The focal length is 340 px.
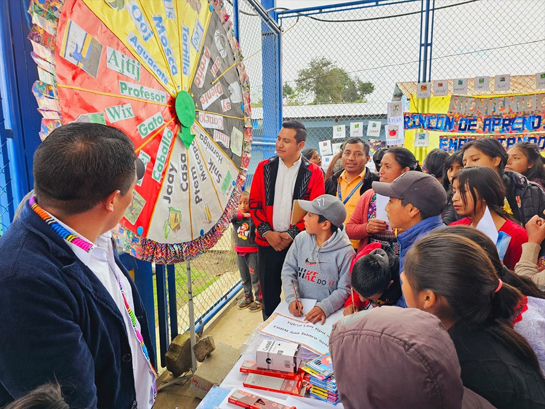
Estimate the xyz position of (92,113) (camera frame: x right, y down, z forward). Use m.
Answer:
(-0.74, -0.38, 1.41)

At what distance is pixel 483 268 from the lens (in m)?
1.12

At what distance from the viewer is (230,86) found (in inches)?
103

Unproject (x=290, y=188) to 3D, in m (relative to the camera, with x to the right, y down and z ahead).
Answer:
(0.15, -0.13, 2.84)

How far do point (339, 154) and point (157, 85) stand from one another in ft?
9.12

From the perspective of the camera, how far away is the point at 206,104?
230 centimetres

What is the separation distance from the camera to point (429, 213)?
1.84m

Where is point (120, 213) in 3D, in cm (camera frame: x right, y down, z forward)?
(-48, 3, 106)

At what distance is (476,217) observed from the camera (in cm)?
204

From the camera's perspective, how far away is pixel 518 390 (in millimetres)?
1005

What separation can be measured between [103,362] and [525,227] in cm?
246

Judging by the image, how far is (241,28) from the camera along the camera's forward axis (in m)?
3.71

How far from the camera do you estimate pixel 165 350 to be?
262 cm

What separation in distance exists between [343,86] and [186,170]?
29.0ft

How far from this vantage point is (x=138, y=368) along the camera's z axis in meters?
1.20

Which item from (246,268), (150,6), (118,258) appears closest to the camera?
(118,258)

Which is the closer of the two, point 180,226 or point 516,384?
point 516,384

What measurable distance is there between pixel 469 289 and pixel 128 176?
1.13 m

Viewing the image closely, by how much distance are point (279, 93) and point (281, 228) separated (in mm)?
3138

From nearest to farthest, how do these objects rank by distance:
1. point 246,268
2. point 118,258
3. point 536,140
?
point 118,258 < point 246,268 < point 536,140

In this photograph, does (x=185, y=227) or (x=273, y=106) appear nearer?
(x=185, y=227)

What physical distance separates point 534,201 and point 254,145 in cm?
289

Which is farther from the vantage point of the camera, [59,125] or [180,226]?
[180,226]
